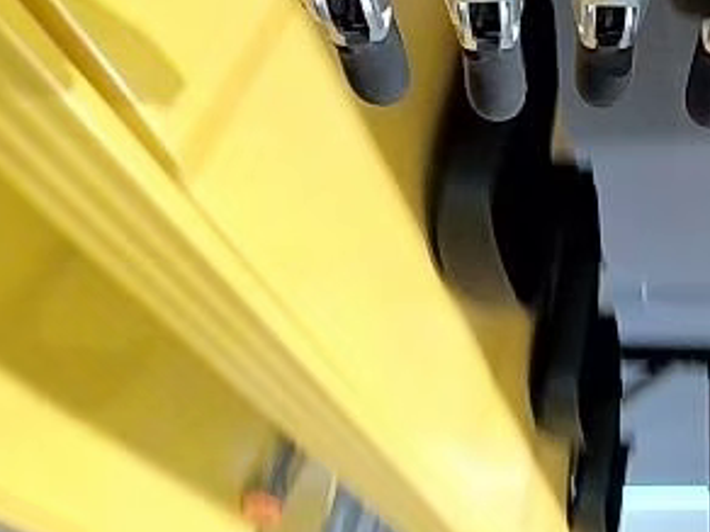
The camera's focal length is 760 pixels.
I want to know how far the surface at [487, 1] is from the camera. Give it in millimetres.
157mm
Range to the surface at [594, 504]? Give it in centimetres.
69.8cm
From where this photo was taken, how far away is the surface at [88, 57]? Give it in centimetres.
19.8cm
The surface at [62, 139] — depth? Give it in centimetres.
20.4cm
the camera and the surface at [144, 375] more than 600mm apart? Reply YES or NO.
YES
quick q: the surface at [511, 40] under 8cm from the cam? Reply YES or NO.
NO
